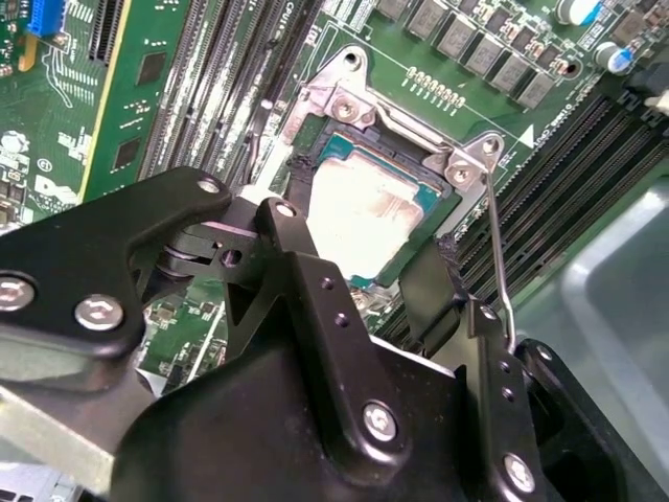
**Question:** Please report the distance between the lens and the spot at pixel (298, 360). Use cm.
**Answer:** Around 7.3 cm

**Question:** depth check: the spot at pixel (402, 325) beyond the spot at pixel (625, 318)? Write 1 for yes and 0 for no.
**Answer:** 1

**Question:** Which has the larger distance to the camera, the spot at pixel (518, 201) or the spot at pixel (466, 47)?
**Answer:** The spot at pixel (518, 201)

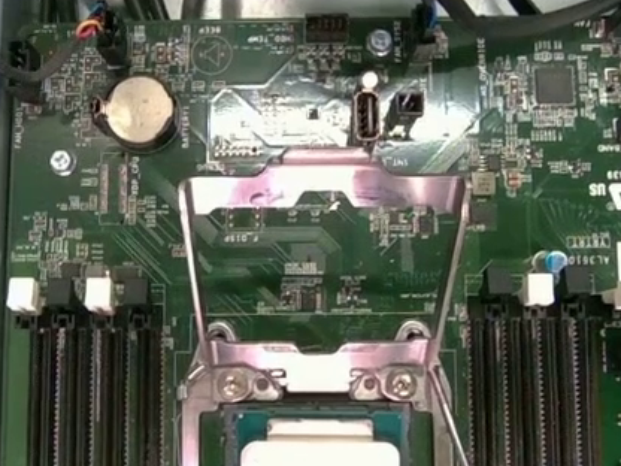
**Question:** Please report the distance between the lens and the spot at pixel (90, 291). Use cm.
**Answer:** Around 15.0 cm

**Question:** depth check: the cpu cover at (320, 182) beyond the spot at pixel (226, 114)? Write 1 for yes and 0 for no.
**Answer:** 0

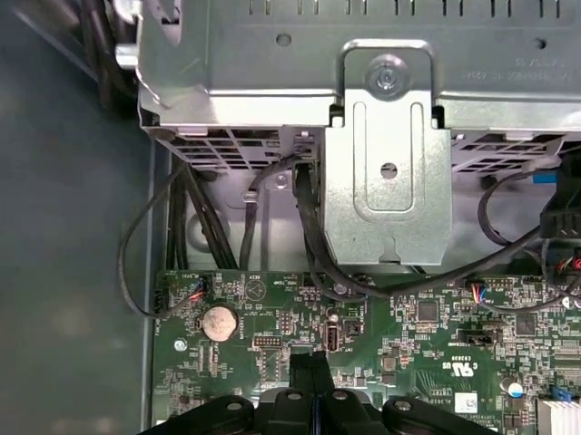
**Question:** Please report the distance between the lens and the metal drive cage at (389, 154). Use cm.
**Answer:** Around 13.7 cm

**Question:** depth check: the coin battery at (219, 321) beyond the spot at pixel (43, 400)? Write 1 for yes and 0 for no.
**Answer:** 1

